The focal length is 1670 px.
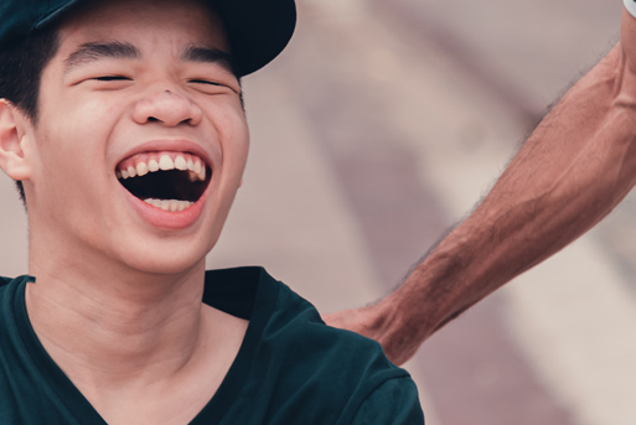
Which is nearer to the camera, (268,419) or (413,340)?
(268,419)

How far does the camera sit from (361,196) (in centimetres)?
804

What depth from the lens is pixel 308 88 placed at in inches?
408

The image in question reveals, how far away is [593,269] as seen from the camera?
275 inches

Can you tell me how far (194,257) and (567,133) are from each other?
37.3 inches

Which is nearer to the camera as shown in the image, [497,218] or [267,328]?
[267,328]

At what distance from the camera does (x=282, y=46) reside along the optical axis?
2367 mm

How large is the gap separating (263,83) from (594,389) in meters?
5.17

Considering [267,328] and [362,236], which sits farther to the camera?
[362,236]

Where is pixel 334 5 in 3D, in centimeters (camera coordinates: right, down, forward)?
(13, -162, 1302)

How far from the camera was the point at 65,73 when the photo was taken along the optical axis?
2167 millimetres

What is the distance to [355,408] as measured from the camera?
84.4 inches

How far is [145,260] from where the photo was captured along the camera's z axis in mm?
2122

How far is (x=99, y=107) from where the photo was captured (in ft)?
7.01

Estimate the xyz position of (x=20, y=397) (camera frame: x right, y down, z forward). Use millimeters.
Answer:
(-381, 237, 2138)

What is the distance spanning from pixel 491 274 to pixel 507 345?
337cm

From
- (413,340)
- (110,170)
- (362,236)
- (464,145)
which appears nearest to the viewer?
(110,170)

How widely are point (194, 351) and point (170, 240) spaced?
0.19 m

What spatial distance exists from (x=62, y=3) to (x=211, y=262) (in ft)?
15.5

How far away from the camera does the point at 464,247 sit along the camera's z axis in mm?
2856

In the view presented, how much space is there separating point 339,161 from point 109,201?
6.58 meters

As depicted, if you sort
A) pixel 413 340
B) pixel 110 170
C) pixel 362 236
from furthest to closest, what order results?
pixel 362 236 → pixel 413 340 → pixel 110 170

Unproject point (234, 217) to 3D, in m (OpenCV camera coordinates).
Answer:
(-0.38, 0.02, 7.65)
